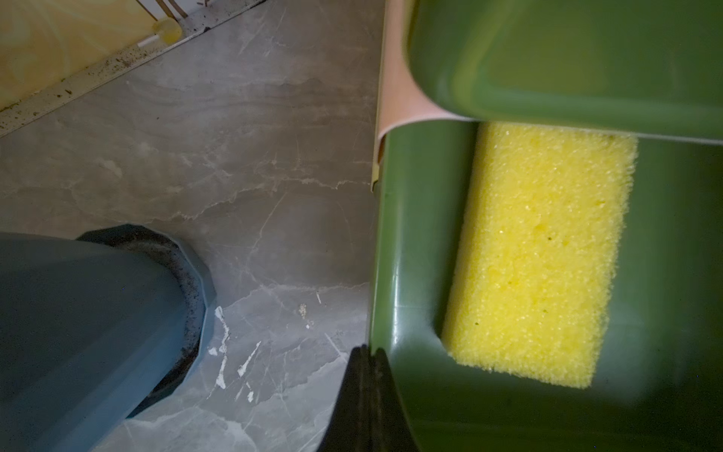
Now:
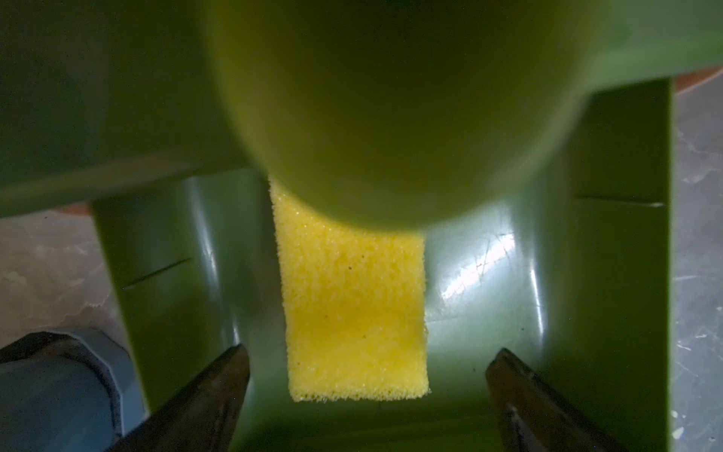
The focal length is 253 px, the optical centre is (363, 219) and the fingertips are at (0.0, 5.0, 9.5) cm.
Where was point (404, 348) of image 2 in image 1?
[580, 333]
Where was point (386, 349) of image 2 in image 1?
[562, 329]
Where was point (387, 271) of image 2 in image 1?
[581, 250]
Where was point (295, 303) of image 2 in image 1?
[490, 261]
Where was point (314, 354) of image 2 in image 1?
[494, 317]
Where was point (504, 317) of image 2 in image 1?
[643, 333]
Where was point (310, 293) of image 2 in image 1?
[507, 254]
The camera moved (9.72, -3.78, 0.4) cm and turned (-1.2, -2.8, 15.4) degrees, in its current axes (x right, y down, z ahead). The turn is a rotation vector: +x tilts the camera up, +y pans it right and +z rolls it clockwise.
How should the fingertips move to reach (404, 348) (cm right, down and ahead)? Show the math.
Match in image 1: (580, 333)
Lens distortion: small
Without the rotation = (580, 333) rotated by (1.2, 2.8, -15.4) degrees = (624, 266)
Shift in x = 624 − 404 = 220 px
Pixels from centre = 624 − 363 = 261 px
Depth = (focal length × move right − pixels from centre × move ahead) / shift = (253 × 9.72 − 261 × 0.4) / 220 = (2459.16 − 104.4) / 220 = 2354.76 / 220 = 10.7 cm
Right of the camera ≈ 1.7 cm
Down from the camera ≈ 5.1 cm
From the fingertips = (right, down, depth) − fingertips = (1.7, 5.1, 10.7) − (0.0, 5.0, 9.5) = (1.7, 0.1, 1.2) cm
Between the fingers? maybe
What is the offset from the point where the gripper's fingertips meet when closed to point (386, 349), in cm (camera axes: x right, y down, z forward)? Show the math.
Match in image 1: (562, 329)
Lens distortion: small
Without the rotation = (562, 329) rotated by (1.2, 2.8, -15.4) degrees = (604, 267)
Shift in x = 604 − 386 = 218 px
Pixels from centre = 604 − 363 = 241 px
Depth = (focal length × move right − pixels from centre × move ahead) / shift = (253 × 9.72 − 241 × 0.4) / 218 = (2459.16 − 96.4) / 218 = 2362.76 / 218 = 10.8 cm
Right of the camera ≈ 1.0 cm
Down from the camera ≈ 5.2 cm
From the fingertips = (right, down, depth) − fingertips = (1.0, 5.2, 10.8) − (0.0, 5.0, 9.5) = (1.0, 0.2, 1.3) cm
Between the fingers? maybe
